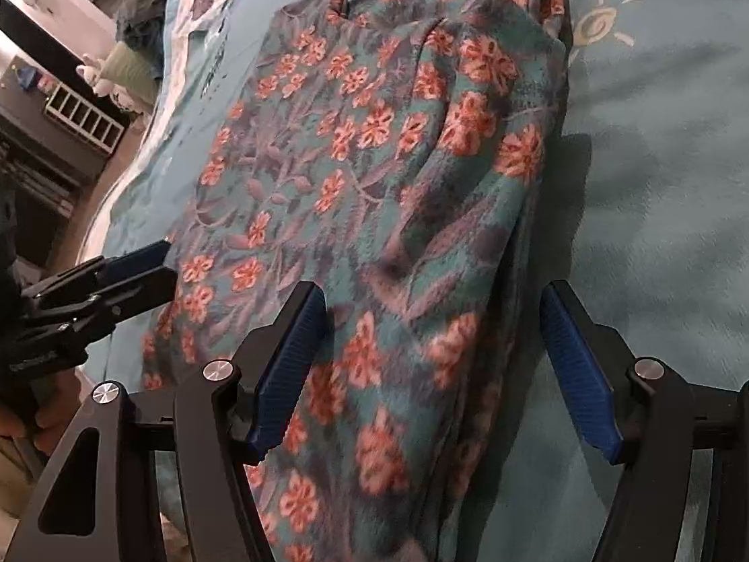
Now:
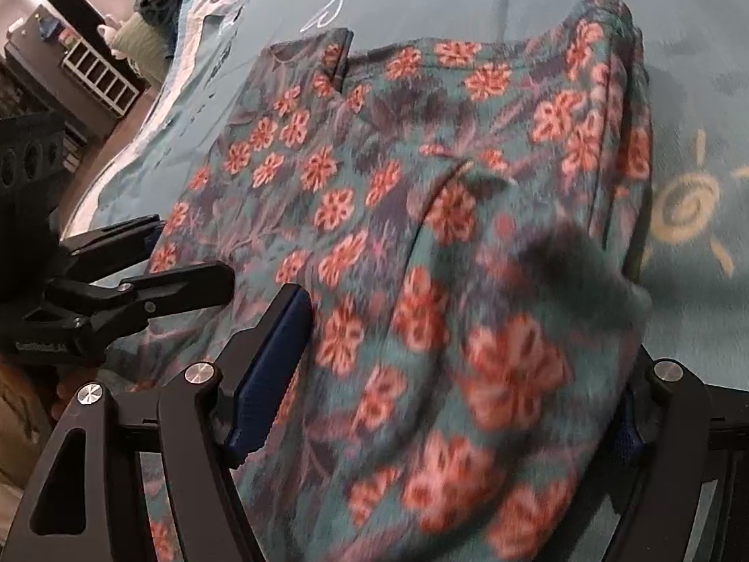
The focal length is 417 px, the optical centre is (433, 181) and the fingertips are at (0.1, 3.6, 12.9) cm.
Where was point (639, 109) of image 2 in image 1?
out of view
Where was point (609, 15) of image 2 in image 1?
out of view
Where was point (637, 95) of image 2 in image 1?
out of view
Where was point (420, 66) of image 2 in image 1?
out of view
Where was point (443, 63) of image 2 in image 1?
out of view
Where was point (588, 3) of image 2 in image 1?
out of view
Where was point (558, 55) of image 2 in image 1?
out of view
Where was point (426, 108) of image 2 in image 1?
[413, 13]
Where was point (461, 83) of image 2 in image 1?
out of view
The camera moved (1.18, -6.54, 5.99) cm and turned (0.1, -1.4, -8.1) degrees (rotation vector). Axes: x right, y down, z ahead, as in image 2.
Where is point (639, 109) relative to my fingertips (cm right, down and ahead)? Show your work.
In image 1: out of view, so can't triangulate
Depth by eye ≈ 11.7 cm
Right of the camera ≈ 6.4 cm
Down from the camera ≈ -2.3 cm
Offset = (right, down, depth) − fingertips = (6.4, -2.3, 11.7) − (0.1, 3.6, 12.9) = (6.3, -5.9, -1.2) cm
Between the fingers? no
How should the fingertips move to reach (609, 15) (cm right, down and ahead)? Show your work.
In image 1: out of view, so can't triangulate
Depth by eye ≈ 11.1 cm
Right of the camera ≈ 5.3 cm
Down from the camera ≈ -5.0 cm
Offset = (right, down, depth) − fingertips = (5.3, -5.0, 11.1) − (0.1, 3.6, 12.9) = (5.2, -8.6, -1.8) cm
Between the fingers? no
